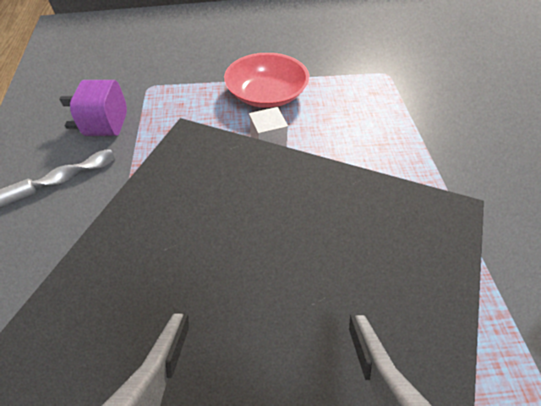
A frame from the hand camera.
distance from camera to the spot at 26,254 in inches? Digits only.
10.0
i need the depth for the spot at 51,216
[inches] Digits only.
10.8
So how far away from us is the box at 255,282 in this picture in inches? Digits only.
8.4
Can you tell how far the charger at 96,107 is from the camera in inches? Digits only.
11.8
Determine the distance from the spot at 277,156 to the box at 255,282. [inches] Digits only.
4.2
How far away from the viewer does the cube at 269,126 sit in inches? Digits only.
11.7
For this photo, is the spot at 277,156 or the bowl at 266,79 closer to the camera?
spot at 277,156
